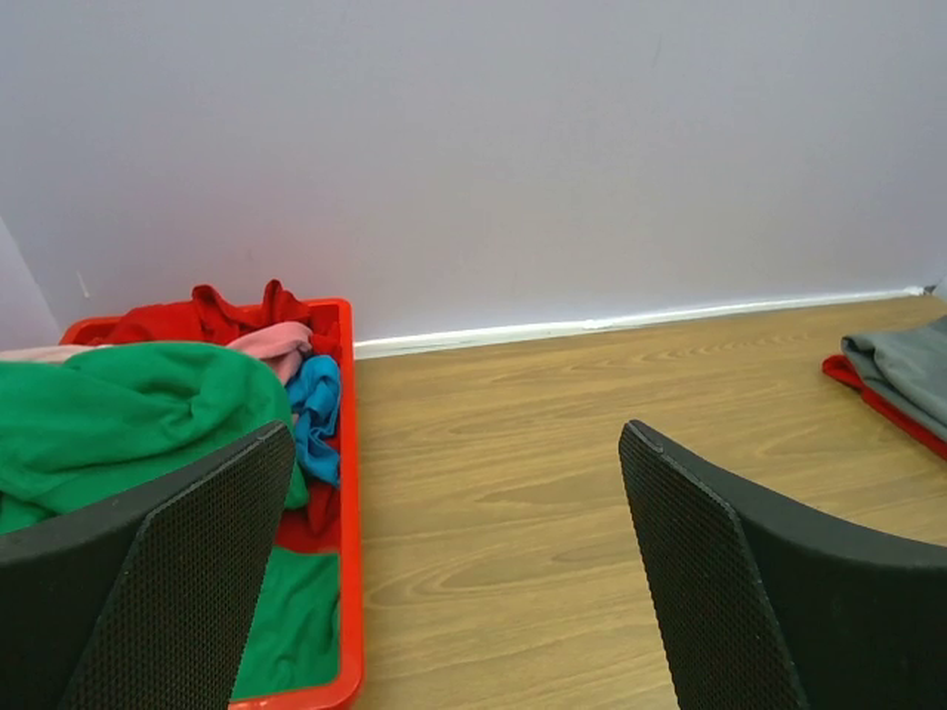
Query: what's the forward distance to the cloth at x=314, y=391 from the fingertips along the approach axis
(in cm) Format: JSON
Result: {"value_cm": 22.6}
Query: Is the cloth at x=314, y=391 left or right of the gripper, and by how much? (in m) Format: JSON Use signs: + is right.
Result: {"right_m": -0.137}
